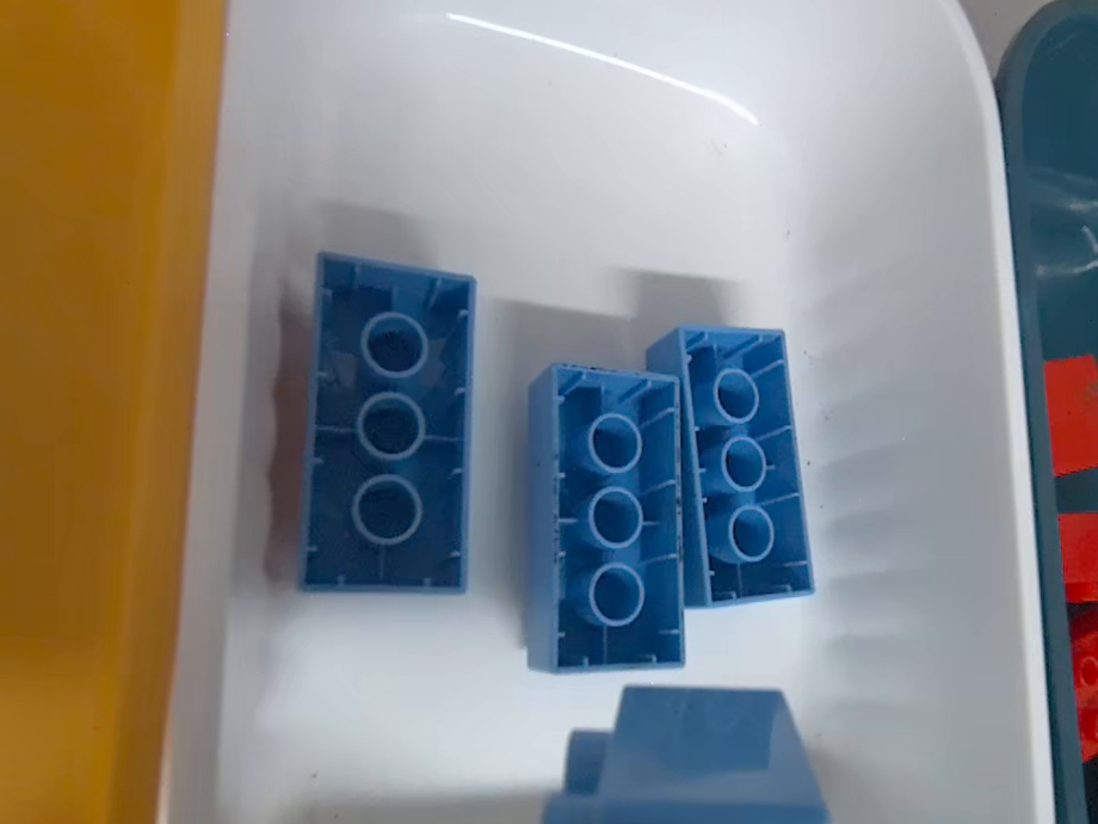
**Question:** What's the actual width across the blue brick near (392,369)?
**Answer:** 3.1 centimeters

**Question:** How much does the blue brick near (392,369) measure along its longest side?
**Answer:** 6.3 centimeters

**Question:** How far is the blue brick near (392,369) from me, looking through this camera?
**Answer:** 17.0 centimeters

